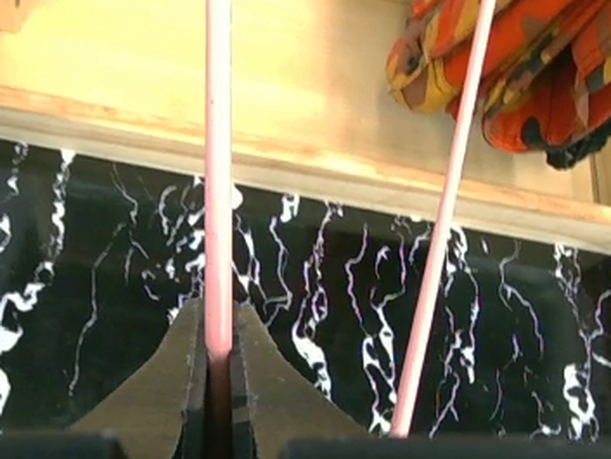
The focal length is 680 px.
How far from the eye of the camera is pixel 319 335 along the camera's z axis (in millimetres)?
509

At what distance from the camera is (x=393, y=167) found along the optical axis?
523 millimetres

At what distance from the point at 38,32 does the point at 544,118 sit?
39.2 centimetres

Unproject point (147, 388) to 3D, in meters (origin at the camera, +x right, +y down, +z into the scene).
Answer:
(-0.022, 0.023, 0.094)

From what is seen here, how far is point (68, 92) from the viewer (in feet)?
1.711

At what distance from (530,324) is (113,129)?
361 mm

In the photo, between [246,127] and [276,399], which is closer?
[276,399]

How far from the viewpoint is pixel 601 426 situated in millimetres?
542

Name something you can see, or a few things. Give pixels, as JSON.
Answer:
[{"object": "bare pink hanger", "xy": [217, 68]}]

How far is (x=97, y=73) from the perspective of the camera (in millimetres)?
535

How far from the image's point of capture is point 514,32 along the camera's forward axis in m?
0.384

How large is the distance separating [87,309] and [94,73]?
0.196 metres

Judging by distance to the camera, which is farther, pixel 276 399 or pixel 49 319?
pixel 49 319

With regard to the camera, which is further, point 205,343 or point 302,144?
point 302,144

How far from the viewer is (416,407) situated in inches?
20.01

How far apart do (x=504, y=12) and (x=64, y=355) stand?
13.82 inches

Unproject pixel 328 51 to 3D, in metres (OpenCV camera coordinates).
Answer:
(0.019, -0.159, 0.607)

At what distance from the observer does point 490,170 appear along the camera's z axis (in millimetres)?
603
